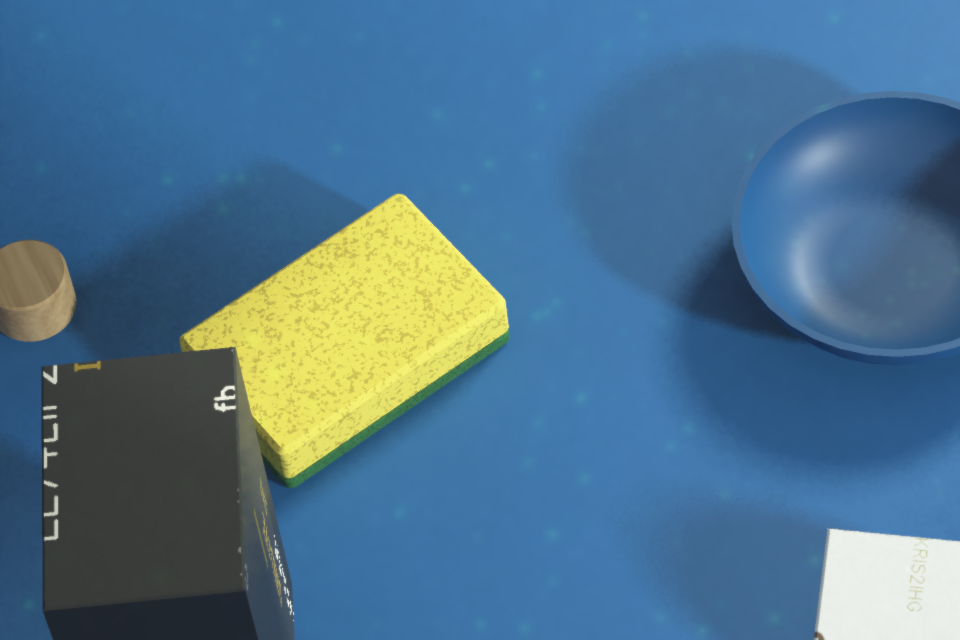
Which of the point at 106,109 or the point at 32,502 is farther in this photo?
the point at 106,109

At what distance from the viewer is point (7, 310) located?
1385 mm

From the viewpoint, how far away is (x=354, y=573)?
1335 millimetres

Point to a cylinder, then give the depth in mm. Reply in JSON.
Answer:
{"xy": [34, 291], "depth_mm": 1386}

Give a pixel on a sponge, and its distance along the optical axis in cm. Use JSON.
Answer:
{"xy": [354, 336], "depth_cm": 136.0}

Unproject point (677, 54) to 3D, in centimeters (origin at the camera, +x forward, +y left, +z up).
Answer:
(145.3, -7.6, 10.3)

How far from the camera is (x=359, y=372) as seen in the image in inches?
53.21

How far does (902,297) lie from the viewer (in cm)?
137.7

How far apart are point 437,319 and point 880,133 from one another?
0.603 ft

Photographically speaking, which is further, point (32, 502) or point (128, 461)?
point (32, 502)

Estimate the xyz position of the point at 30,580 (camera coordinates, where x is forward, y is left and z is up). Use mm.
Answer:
(1344, 161, -93)

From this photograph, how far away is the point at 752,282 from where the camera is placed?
1.35 m

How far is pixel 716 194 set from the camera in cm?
141.5

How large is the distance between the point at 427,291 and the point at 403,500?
0.08 meters

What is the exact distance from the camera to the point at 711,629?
1.31 meters

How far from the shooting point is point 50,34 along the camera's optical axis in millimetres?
1482

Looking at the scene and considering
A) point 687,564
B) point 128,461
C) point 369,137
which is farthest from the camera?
point 369,137

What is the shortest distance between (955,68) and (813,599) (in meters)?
0.24

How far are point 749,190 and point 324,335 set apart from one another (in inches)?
6.51
